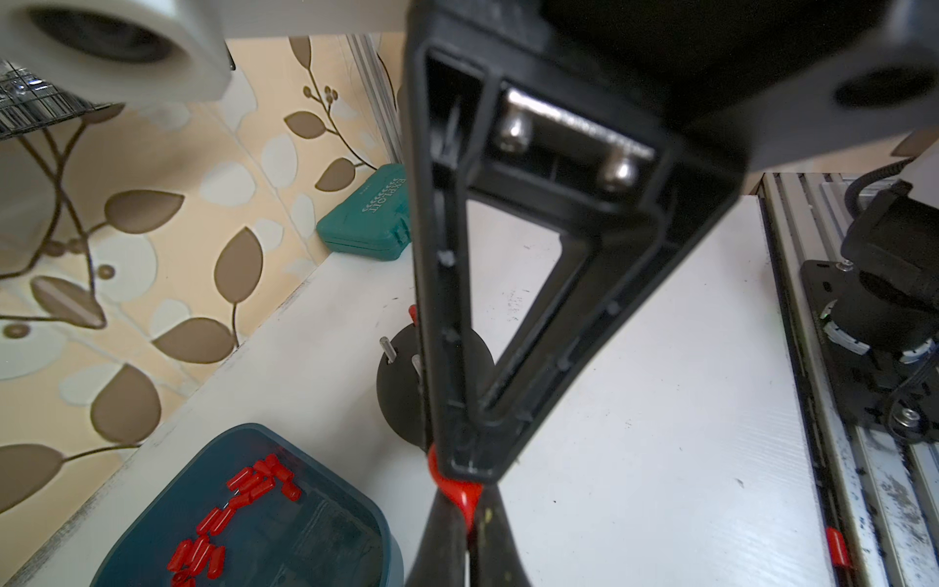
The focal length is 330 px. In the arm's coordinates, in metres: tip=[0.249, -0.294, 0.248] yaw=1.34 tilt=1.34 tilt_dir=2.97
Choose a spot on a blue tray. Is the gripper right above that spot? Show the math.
Blue tray: pixel (318, 541)
Going straight down, the gripper lands at: (469, 477)
Error right in the picture ≈ -0.198 m
Error up in the picture ≈ 0.051 m (measured in the arm's xy plane; from this camera angle, the point appears below the landing spot)
Picture right, in the arm's axes = (cos(yaw), sin(yaw)) = (cos(1.34), sin(1.34)) = (0.229, 0.973)
Picture up, in the arm's axes = (-sin(yaw), cos(yaw)) = (-0.973, 0.229)
Move = error right · picture right + error up · picture up = -0.198 · (0.229, 0.973) + 0.051 · (-0.973, 0.229) = (-0.095, -0.181) m
Goal = tip + move = (0.249, -0.294) + (-0.095, -0.181) = (0.154, -0.475) m
Length of the move = √((-0.095)² + (-0.181)²) = 0.204 m
Lined up (within 0.02 m)? 0.204 ≥ 0.02, so no
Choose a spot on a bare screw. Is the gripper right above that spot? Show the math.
Bare screw: pixel (389, 353)
Going straight down, the gripper lands at: (469, 477)
Error right in the picture ≈ -0.098 m
Error up in the picture ≈ 0.149 m
Picture right, in the arm's axes = (cos(yaw), sin(yaw)) = (cos(1.34), sin(1.34)) = (0.229, 0.973)
Picture up, in the arm's axes = (-sin(yaw), cos(yaw)) = (-0.973, 0.229)
Move = error right · picture right + error up · picture up = -0.098 · (0.229, 0.973) + 0.149 · (-0.973, 0.229) = (-0.167, -0.061) m
Goal = tip + move = (0.249, -0.294) + (-0.167, -0.061) = (0.082, -0.355) m
Length of the move = √((-0.167)² + (-0.061)²) = 0.178 m
Lined up (within 0.02 m)? 0.178 ≥ 0.02, so no
